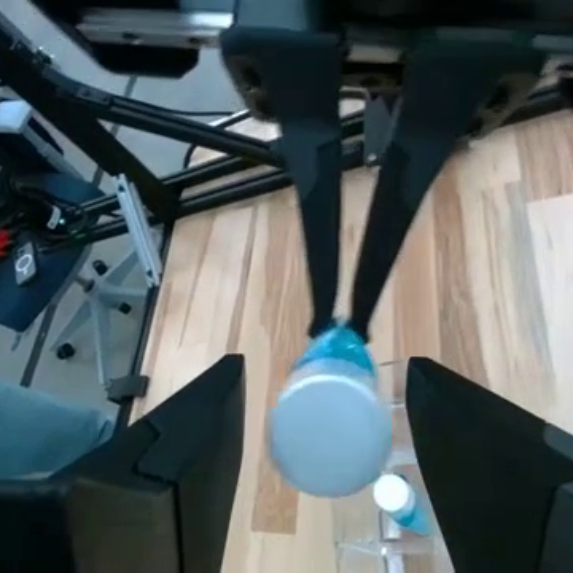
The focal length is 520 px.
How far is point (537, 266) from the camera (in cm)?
45.3
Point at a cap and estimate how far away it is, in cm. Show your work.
Location: (328, 428)
Endpoints: (330, 373), (330, 495)
Size in pixels = 495 - 373 = 122 px
Real size ≈ 2.1 cm
Distance from the camera = focal length × real size / size in pixels = 520 × 2.1 / 122 = 9.0 cm
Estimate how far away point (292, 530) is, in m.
0.449
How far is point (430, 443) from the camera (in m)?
0.091
